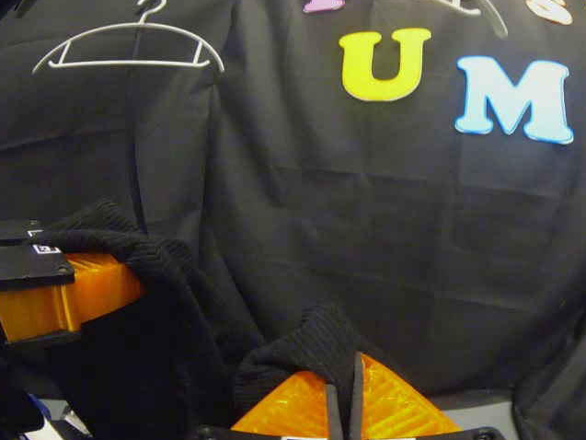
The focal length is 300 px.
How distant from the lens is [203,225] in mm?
1178

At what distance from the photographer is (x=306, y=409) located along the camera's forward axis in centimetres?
8.8

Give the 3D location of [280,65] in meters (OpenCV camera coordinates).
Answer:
(-0.073, -0.634, 0.944)

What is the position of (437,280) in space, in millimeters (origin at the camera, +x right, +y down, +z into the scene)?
(444, 214, 817)

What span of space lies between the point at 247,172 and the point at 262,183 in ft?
0.269

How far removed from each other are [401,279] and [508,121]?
655 millimetres

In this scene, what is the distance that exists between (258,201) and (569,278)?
1.126 metres

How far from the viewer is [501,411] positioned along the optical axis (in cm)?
70.3

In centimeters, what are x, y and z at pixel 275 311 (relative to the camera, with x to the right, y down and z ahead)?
(-7.9, 40.8, 111.8)

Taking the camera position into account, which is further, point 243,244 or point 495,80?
point 243,244

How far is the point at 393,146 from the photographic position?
0.817 m

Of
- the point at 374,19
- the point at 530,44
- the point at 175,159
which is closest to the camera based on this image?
the point at 530,44

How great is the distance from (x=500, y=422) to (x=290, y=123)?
1521 mm

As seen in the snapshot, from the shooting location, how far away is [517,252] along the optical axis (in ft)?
2.241

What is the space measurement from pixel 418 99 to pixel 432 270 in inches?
23.54

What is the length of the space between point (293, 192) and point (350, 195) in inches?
8.18

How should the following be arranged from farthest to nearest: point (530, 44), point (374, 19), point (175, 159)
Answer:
point (175, 159)
point (374, 19)
point (530, 44)

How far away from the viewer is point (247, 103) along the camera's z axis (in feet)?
3.394

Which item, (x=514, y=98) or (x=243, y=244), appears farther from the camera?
(x=243, y=244)

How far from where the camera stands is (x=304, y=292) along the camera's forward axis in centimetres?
104.5

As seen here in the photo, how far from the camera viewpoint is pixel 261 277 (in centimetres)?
111.4

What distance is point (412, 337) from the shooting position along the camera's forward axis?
896 millimetres

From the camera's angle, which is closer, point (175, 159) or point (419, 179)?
point (419, 179)
